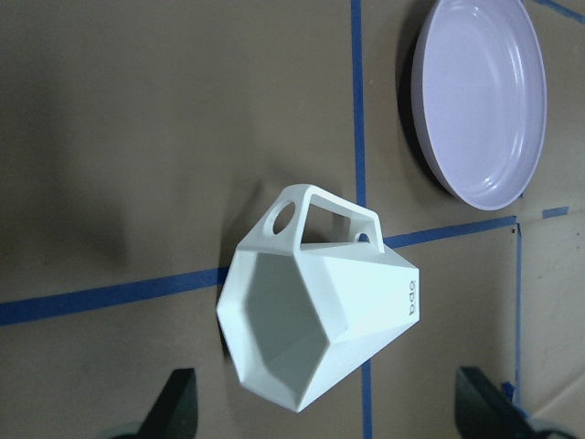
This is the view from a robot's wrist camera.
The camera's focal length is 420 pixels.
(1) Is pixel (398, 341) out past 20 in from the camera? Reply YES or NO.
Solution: NO
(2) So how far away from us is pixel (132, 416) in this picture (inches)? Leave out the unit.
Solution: 8.6
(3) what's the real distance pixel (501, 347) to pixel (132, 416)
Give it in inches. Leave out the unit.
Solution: 14.9
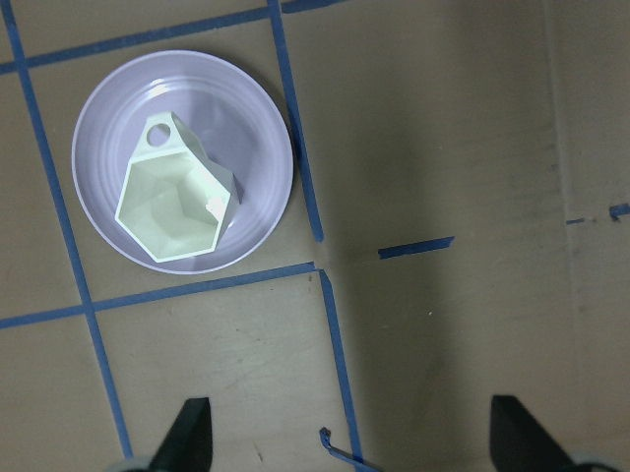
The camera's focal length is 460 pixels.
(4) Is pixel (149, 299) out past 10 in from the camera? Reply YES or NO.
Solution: YES
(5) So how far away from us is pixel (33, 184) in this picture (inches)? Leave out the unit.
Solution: 17.2
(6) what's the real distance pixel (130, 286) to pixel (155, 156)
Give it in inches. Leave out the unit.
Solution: 7.0
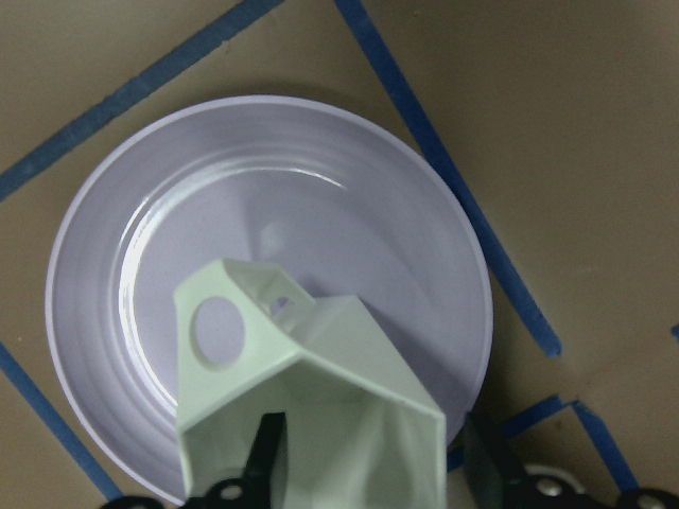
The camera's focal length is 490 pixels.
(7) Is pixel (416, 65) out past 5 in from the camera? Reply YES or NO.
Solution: YES
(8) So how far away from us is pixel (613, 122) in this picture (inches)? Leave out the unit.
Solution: 8.8
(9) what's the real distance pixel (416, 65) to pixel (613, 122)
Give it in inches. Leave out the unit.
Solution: 3.7
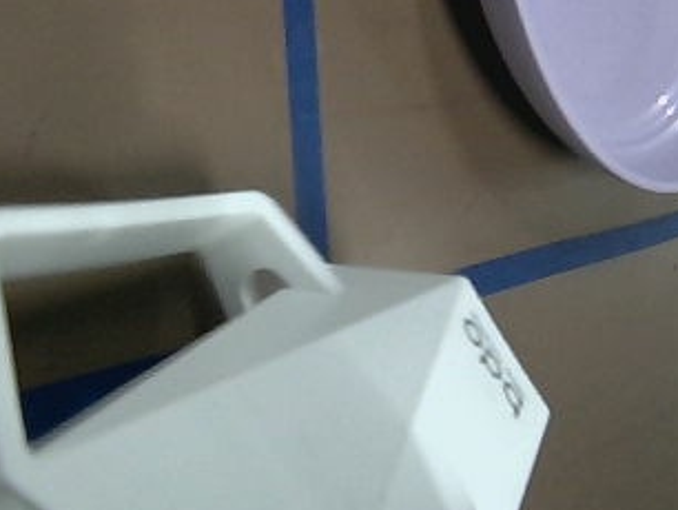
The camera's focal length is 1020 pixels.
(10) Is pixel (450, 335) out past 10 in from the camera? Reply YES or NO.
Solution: NO
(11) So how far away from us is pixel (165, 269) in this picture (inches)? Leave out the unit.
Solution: 8.2
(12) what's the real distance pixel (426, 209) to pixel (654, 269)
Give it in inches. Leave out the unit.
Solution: 5.2
